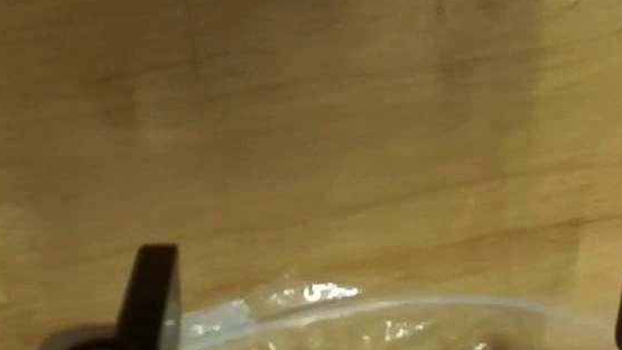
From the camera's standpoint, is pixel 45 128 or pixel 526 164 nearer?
pixel 45 128

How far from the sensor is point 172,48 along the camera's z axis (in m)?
0.21

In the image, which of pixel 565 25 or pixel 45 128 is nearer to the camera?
pixel 45 128

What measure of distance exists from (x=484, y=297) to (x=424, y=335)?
2.3 centimetres

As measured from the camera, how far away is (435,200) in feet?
0.81

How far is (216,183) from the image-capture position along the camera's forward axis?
223 millimetres

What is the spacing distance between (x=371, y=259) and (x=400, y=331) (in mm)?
28

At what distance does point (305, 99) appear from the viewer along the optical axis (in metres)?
0.22

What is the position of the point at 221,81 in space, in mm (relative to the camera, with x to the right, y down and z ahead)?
(-24, -24, 215)

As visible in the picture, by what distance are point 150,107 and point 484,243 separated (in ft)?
0.37

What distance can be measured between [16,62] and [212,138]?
2.10 inches

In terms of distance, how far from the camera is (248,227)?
9.06 inches

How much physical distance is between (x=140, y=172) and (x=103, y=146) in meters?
0.01

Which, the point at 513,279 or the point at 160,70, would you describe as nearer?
the point at 160,70

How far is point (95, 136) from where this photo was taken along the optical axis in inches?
8.23

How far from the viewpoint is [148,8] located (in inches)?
8.00

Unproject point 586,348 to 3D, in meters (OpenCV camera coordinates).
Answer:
(0.093, 0.059, 0.282)

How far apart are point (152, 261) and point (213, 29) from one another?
8.4 cm

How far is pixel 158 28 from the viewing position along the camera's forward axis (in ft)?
0.67

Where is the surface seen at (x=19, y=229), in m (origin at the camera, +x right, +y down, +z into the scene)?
(-0.076, 0.014, 0.210)

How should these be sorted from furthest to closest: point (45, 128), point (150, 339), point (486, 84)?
point (486, 84) > point (45, 128) > point (150, 339)

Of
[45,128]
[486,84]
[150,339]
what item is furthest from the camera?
[486,84]

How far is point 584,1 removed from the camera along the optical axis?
24.0 centimetres
